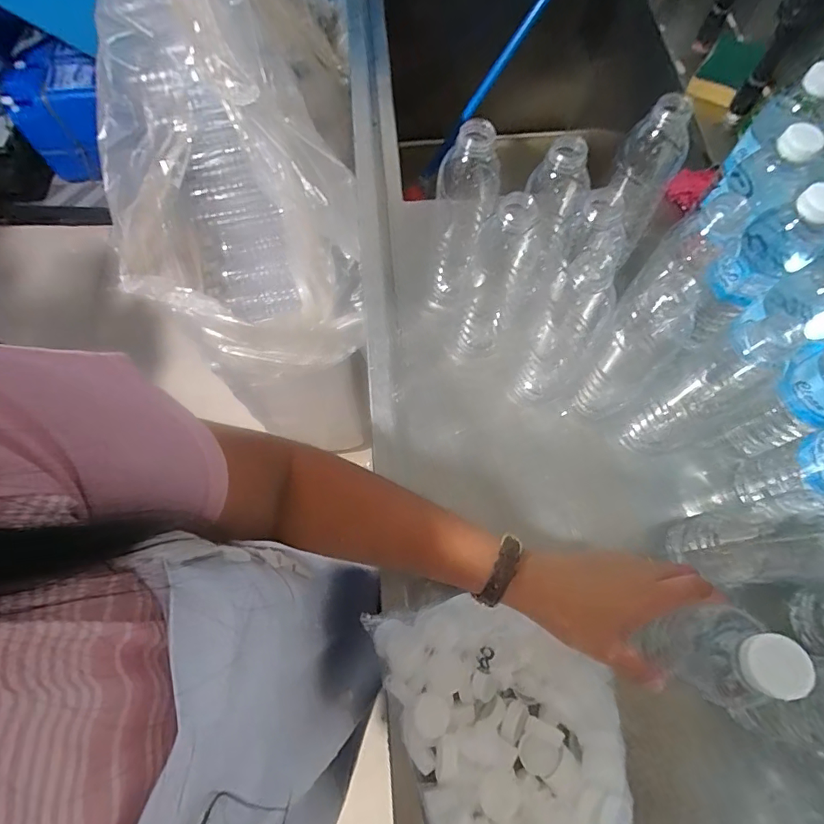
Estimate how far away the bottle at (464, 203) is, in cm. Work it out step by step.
Edge pixels: (470, 120), (454, 301)
Physical span ≈ 19.0 cm
Apparent span = √((470 − 454)² + (301 − 120)²) = 182 px
Focal length ≈ 480 px
Depth = focal length × physical span / apparent span = 480 × 19.0 / 182 = 50.1 cm
